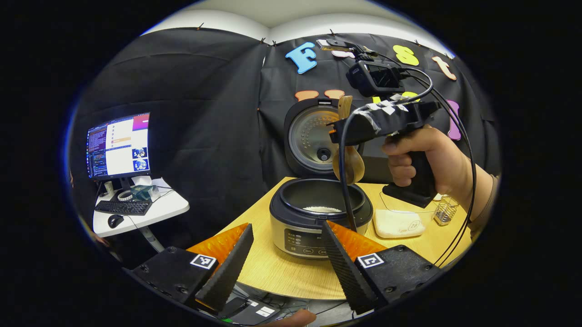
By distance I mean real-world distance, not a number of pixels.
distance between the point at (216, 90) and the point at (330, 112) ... 29.5 inches
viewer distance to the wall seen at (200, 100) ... 24.5 inches
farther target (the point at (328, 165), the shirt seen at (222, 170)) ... Not in the image
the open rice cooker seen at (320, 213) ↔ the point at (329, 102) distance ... 10.7 inches
